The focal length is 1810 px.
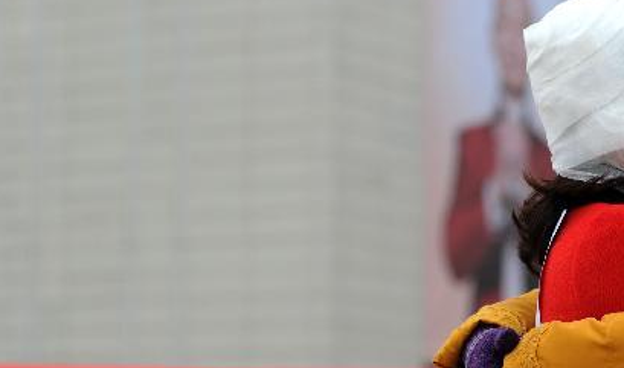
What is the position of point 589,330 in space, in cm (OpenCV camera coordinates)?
(37, 20, 241)

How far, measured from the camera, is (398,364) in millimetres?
21079

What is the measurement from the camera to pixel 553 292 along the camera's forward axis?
2.57 metres

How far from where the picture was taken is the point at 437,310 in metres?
21.3

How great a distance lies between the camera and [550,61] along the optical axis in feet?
8.89

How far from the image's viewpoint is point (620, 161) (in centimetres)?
268

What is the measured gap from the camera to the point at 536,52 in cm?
274

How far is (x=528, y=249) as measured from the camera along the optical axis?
2.78 meters

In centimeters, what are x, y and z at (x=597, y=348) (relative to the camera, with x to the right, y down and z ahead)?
(38, 22, 240)

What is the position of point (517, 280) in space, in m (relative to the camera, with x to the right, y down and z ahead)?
(2.54, 1.18, 22.26)

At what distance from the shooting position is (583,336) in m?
2.42

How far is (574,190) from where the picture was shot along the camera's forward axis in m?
2.64
